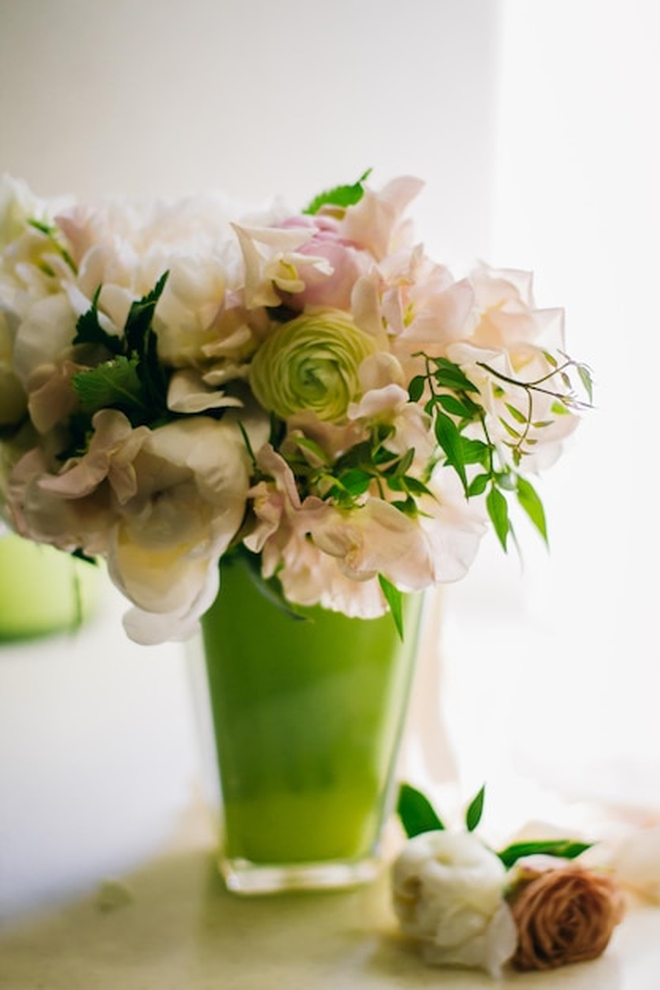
Q1. Longest dimension, the vase base vs the white flower at 179,525: which is greater? Reply in plain English.
A1. In reality, between the vase base and the white flower at 179,525, the bigger object is the white flower.

Q2. In the real world, how wide is the white peony at 455,900 in m? Reply in plain English.
A2. The white peony at 455,900 is approximately 0.054m in width.

Q3. In the real world, how long is the flower arrangement at 499,895 in m? Reply in plain English.
A3. At its longest, the flower arrangement at 499,895 measures roughly 0.106m.

